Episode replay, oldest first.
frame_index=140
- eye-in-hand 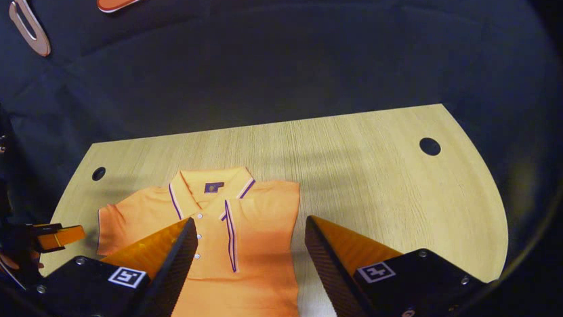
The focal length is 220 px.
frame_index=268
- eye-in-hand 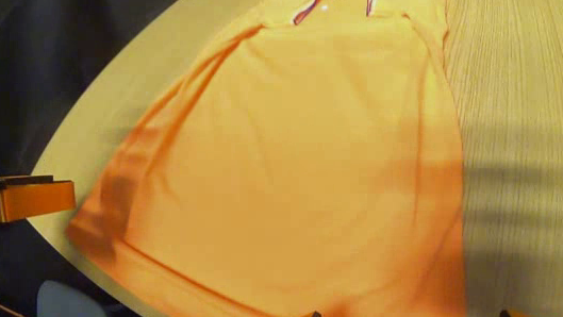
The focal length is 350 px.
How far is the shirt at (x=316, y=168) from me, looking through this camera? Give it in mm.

Close to 231 millimetres.

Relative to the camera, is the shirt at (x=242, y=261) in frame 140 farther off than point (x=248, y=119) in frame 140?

no

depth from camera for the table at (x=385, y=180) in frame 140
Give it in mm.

The camera is 362 millimetres from the table at (x=385, y=180) in frame 140.

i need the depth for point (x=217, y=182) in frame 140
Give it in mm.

Looks like 404 millimetres.

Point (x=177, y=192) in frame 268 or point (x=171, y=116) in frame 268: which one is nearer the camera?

Pretty sure it's point (x=177, y=192) in frame 268.

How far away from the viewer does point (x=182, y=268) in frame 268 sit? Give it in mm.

228 millimetres, roughly.

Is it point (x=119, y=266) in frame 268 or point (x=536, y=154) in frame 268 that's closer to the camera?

Point (x=536, y=154) in frame 268 is closer to the camera.

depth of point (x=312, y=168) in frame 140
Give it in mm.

Its depth is about 405 millimetres.

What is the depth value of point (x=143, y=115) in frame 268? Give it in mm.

Around 361 millimetres.

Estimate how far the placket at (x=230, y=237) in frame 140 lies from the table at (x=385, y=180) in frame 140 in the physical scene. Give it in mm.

About 282 millimetres apart.

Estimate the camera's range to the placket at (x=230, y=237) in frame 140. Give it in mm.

Close to 310 millimetres.

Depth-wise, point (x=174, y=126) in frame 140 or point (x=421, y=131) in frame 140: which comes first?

Point (x=421, y=131) in frame 140, it seems.

